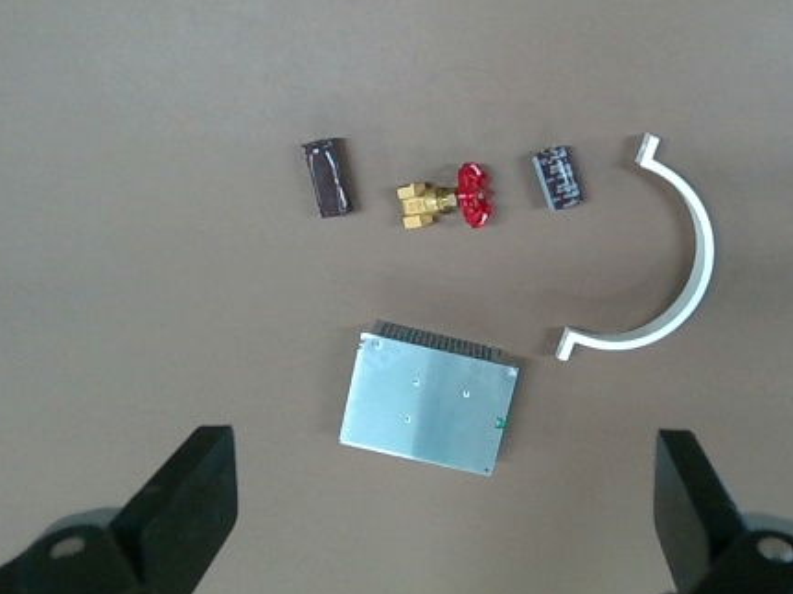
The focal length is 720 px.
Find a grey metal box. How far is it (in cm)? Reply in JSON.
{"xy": [429, 392], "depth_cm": 57.8}
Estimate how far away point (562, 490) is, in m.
0.630
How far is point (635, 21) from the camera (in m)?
0.575
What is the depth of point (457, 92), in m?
0.585
